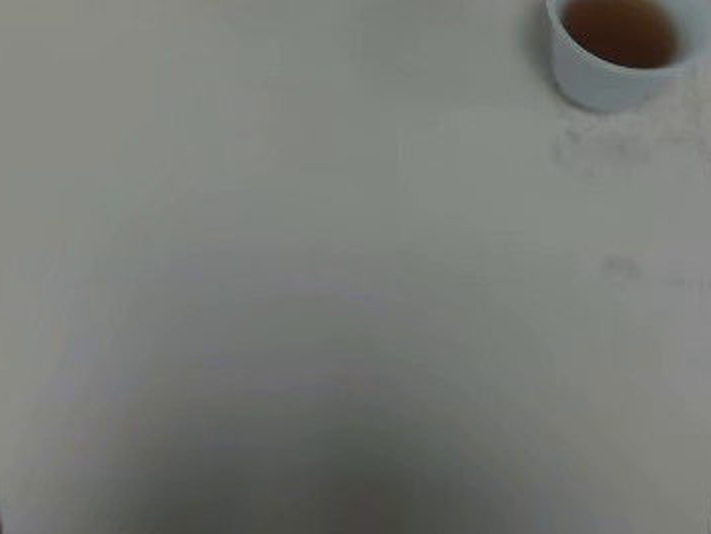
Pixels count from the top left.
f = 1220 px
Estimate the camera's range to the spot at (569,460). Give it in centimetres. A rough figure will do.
38 cm.
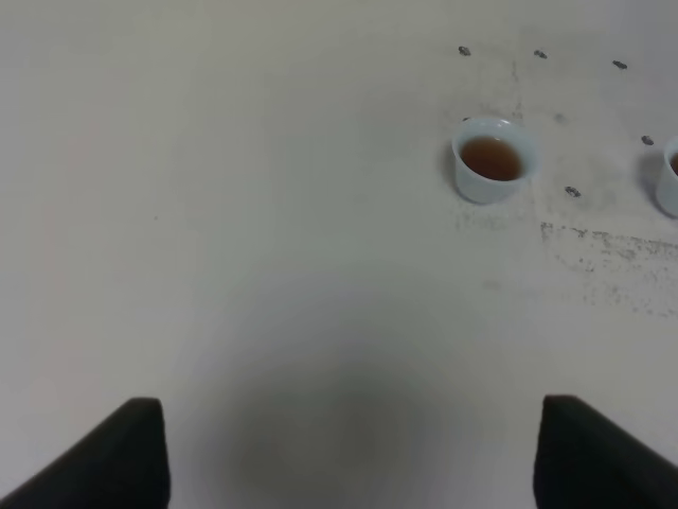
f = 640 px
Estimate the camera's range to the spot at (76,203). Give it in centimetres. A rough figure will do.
42 cm.
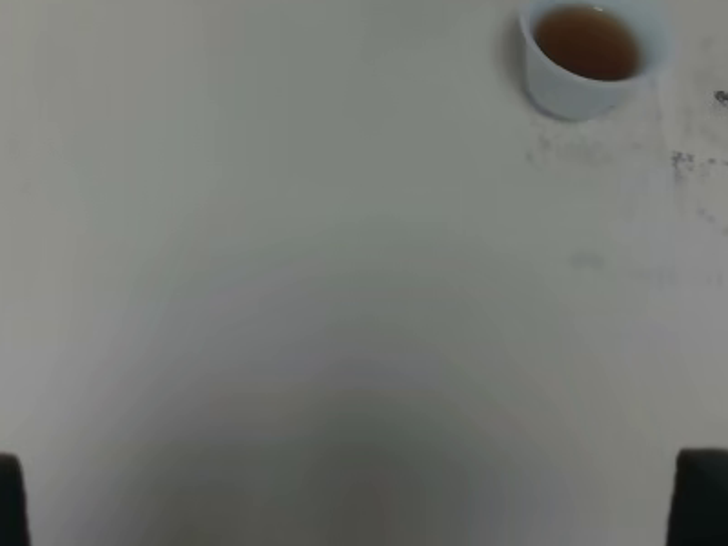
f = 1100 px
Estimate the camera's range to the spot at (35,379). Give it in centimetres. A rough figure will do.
36 cm.
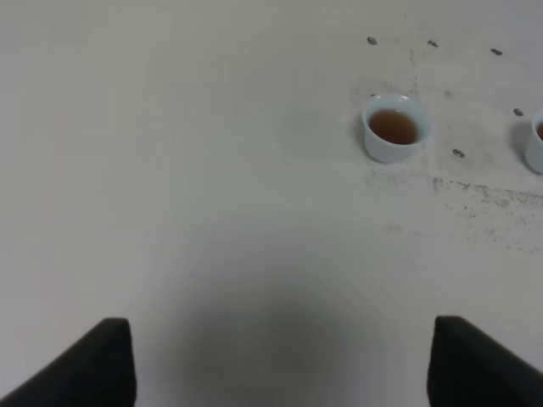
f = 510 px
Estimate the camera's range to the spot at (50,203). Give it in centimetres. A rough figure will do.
39 cm.
